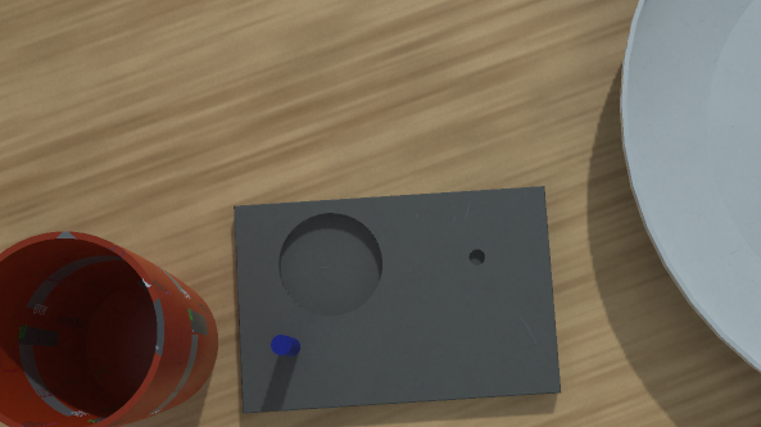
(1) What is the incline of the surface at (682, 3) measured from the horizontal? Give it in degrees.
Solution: 27°.
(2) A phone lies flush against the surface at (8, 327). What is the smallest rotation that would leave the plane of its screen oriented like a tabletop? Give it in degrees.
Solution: 88°.
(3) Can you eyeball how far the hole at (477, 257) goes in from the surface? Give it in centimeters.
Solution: 0.3 cm.
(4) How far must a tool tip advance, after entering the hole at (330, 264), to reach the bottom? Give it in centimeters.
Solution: 0.5 cm.
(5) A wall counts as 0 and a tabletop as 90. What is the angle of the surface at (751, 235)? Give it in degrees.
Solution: 89°.
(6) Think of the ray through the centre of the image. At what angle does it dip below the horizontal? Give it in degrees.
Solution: 79°.
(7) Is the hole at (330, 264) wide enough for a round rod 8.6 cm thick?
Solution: No.
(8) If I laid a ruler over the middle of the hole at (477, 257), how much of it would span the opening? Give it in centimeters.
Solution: 0.7 cm.
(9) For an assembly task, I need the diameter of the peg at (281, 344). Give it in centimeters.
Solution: 0.8 cm.
